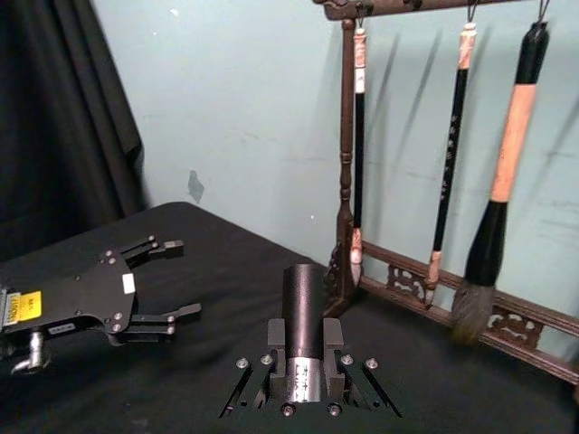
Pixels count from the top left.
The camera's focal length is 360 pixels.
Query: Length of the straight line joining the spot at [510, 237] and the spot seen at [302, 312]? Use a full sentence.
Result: The straight-line distance between the spot at [510, 237] and the spot seen at [302, 312] is 27.1 centimeters.
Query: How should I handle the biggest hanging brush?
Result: Hold it by its handle and lift its loop off the rack gently, without crushing the bristles.
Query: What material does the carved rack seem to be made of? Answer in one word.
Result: Wood
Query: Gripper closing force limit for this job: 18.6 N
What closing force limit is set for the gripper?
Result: The gripper's closing force limit is 18.6 N.
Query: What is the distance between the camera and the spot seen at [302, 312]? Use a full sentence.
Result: The camera is separated from the spot seen at [302, 312] by 15.7 centimeters.
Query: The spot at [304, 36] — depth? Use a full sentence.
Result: The camera is separated from the spot at [304, 36] by 42.5 centimeters.
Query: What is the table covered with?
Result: The table is covered with a plain black cloth.
